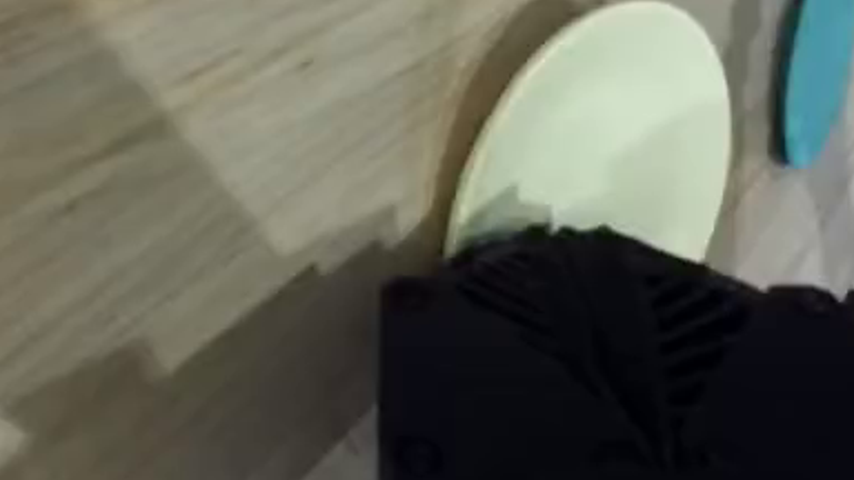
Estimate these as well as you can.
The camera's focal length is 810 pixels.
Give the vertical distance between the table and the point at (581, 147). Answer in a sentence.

It's 1.0in up.

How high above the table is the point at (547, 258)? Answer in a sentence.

Its height is 1.5in.

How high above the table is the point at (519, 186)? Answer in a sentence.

Its height is 0.9in.

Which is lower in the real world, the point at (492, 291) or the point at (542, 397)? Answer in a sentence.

The point at (492, 291) is lower.

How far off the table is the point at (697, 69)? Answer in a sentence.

Its height is 1.4in.

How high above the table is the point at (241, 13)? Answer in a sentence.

It's 0.0in up.

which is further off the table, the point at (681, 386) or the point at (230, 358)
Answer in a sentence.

It's the point at (681, 386).

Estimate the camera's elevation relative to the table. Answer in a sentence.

The camera is at 4.1in.

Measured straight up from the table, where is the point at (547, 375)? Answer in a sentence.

Its height is 2.2in.

